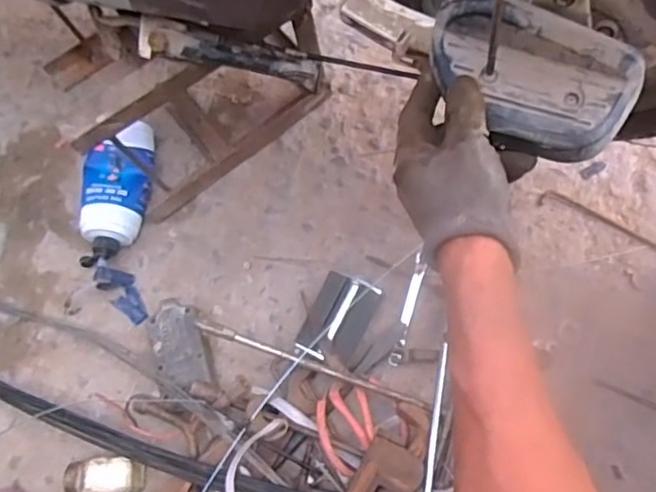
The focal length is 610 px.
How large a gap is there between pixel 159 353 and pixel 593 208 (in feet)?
1.801

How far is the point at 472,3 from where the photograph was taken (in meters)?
0.411

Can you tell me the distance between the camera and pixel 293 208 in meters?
0.787

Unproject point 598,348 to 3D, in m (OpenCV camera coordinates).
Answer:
(0.316, 0.120, 0.684)

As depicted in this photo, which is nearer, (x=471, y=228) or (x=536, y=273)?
(x=471, y=228)

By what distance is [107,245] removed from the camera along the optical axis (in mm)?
759

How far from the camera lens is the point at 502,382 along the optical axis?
1.148ft

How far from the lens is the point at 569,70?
416 millimetres

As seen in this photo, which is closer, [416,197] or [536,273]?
[416,197]

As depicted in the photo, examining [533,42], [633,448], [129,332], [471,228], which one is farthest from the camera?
[129,332]

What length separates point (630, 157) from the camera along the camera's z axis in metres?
0.754

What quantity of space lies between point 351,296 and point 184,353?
200mm

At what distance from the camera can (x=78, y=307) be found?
771mm

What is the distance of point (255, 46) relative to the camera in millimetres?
589

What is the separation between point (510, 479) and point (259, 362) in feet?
1.438

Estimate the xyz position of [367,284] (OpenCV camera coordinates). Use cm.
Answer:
(4.6, 4.6, 71.1)

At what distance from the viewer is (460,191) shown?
0.377 metres

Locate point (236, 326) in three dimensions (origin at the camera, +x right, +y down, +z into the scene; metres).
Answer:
(-0.108, 0.097, 0.739)

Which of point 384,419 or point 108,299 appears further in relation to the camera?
point 108,299

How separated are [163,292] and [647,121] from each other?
0.574m

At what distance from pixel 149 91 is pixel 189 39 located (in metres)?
0.066

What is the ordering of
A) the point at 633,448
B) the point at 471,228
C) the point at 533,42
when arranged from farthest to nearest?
1. the point at 633,448
2. the point at 533,42
3. the point at 471,228

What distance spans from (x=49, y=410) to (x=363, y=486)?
35.4cm
